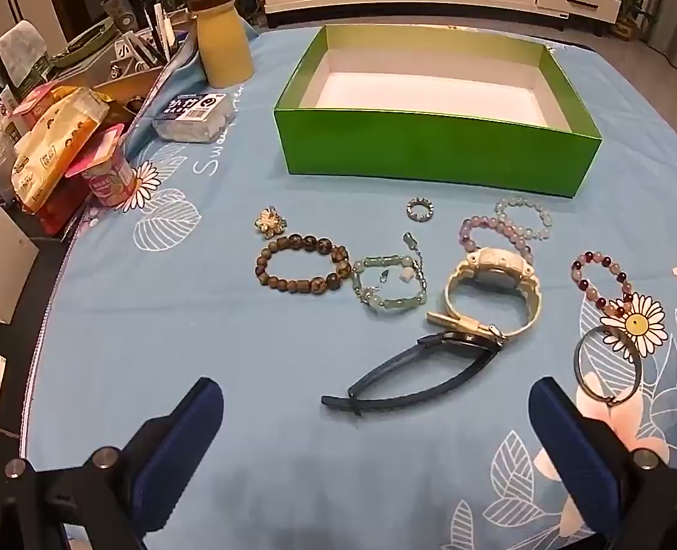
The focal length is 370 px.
* **the green box at <434, 149> observed depth:** 29 cm
* **depth at the blue floral tablecloth at <263, 445>:** 21 cm
* **the yellow bottle at <222, 39> or the small flower brooch at <270, 221> in front:** the small flower brooch
* **the white watch at <490, 290> depth:** 26 cm
* **the dark blue watch at <411, 374> depth estimate:** 23 cm
